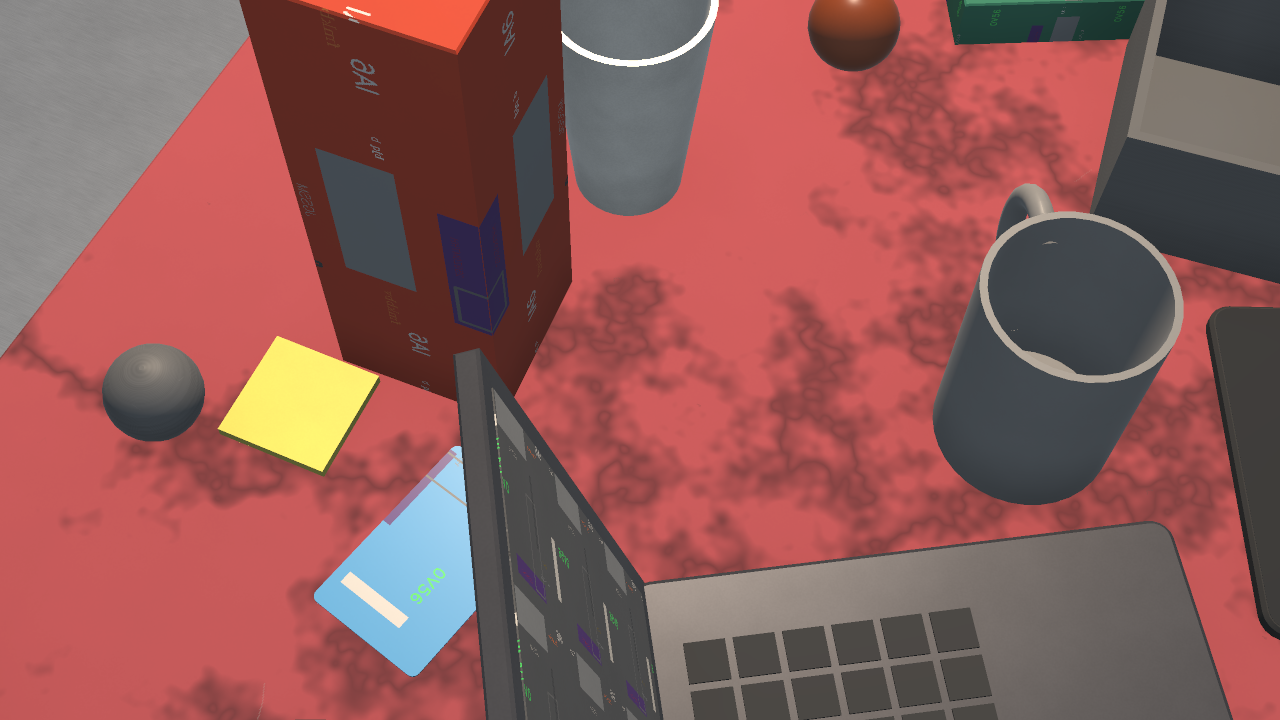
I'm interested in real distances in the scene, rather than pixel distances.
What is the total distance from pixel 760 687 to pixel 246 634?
7.80 inches

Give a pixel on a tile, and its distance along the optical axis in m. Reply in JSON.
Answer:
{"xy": [299, 405], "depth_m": 0.669}

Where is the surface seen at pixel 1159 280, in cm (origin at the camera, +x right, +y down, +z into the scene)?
(19.2, -2.9, 59.9)

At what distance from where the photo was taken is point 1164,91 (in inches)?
29.98

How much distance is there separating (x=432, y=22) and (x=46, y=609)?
11.73 inches

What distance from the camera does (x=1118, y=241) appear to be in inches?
23.90

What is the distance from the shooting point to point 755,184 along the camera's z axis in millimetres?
735

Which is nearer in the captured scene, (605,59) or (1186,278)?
(605,59)

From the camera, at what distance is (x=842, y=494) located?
0.657 meters

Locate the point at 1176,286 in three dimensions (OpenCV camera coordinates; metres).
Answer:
(0.195, -0.027, 0.590)

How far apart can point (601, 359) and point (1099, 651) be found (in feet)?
0.762

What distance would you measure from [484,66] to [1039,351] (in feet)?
0.976

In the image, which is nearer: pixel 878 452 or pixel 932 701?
pixel 932 701

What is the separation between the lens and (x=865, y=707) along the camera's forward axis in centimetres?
59.9

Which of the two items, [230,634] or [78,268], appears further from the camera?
[78,268]

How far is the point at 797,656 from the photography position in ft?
1.998

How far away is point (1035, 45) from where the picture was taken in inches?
30.66

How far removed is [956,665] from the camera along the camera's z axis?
0.608 metres
